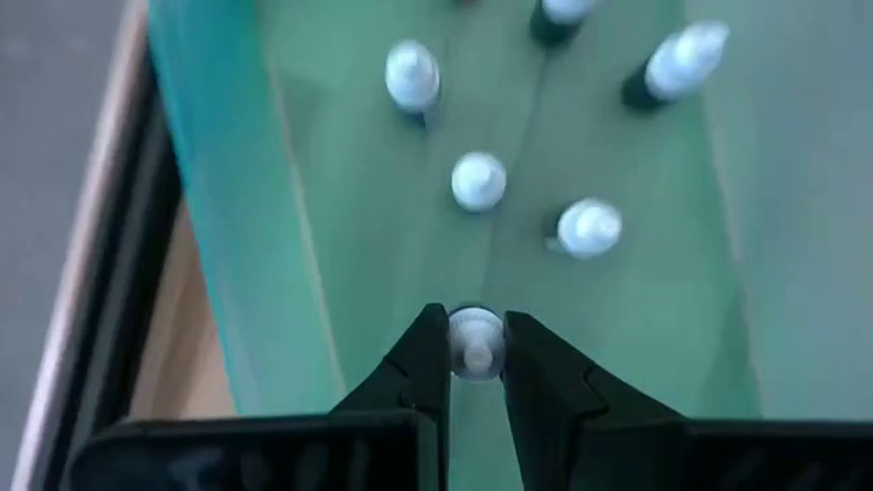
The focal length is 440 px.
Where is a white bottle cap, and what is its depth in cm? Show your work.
Pixel: (589, 224)
Edge pixels: (562, 215), (615, 242)
Apparent size = sqrt((615 - 562)^2 + (242 - 215)^2) = 59 px
Physical size: about 1.8 cm
Depth = focal length * physical size / apparent size = 440 * 1.8 / 59 = 13.4 cm
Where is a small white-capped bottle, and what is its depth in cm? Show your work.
Pixel: (677, 68)
Edge pixels: (659, 48), (699, 86)
Apparent size = sqrt((699 - 659)^2 + (86 - 48)^2) = 55 px
Physical size: about 1.8 cm
Depth = focal length * physical size / apparent size = 440 * 1.8 / 55 = 14.4 cm
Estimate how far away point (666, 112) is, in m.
0.179
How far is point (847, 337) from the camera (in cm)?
17.9
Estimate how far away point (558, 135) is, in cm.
18.0
